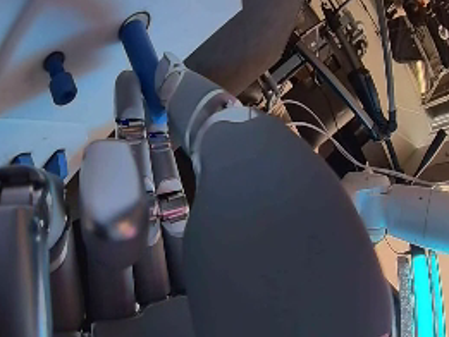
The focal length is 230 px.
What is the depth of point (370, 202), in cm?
39.1
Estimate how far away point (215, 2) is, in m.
0.185
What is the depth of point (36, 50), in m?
0.091
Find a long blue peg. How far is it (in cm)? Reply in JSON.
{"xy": [141, 66], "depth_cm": 12.6}
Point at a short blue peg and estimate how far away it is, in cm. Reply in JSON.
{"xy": [59, 78], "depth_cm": 9.9}
